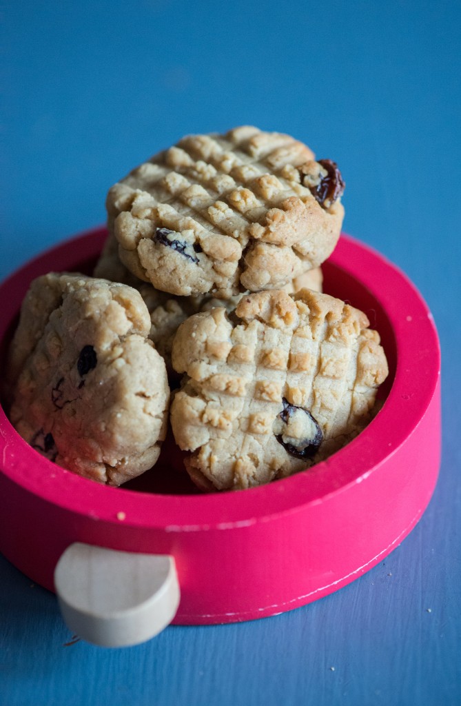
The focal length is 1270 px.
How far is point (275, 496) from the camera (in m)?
0.26
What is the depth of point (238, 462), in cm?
26.5
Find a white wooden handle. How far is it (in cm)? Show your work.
Pixel: (115, 594)
Opposite edges: (54, 583), (178, 603)
Size in pixels = √((178 - 54)² + (603 - 583)²) = 126 px
Physical size ≈ 2.5 cm
Distance = focal length · physical size / size in pixels = 1270 · 2.5 / 126 = 25.2 cm
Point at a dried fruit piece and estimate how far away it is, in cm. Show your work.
Pixel: (298, 431)
Opposite edges: (282, 399), (311, 455)
Size in pixels = √((311 - 282)² + (455 - 399)²) = 63 px
Physical size ≈ 1.3 cm
Distance = focal length · physical size / size in pixels = 1270 · 1.3 / 63 = 26.2 cm
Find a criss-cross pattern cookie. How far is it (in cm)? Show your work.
Pixel: (227, 213)
Opposite edges: (109, 228), (340, 198)
Size in pixels = √((340 - 109)² + (228 - 198)²) = 233 px
Physical size ≈ 5.1 cm
Distance = focal length · physical size / size in pixels = 1270 · 5.1 / 233 = 27.8 cm
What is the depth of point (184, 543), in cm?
25.5
